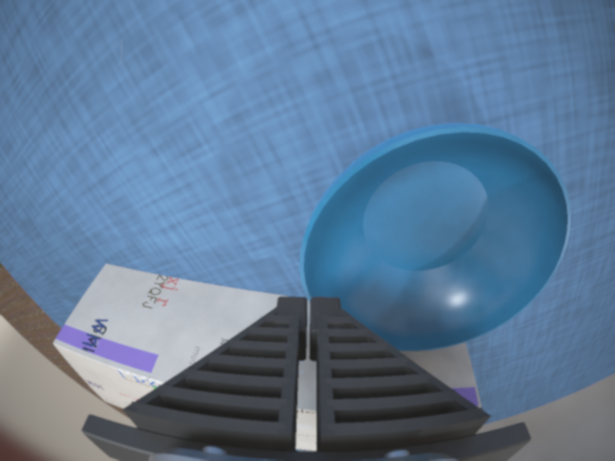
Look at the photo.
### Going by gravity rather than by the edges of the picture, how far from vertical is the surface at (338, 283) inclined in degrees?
37

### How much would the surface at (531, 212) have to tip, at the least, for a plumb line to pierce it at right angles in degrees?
51

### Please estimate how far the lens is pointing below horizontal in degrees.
54

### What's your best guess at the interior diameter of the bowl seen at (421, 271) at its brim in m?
0.117

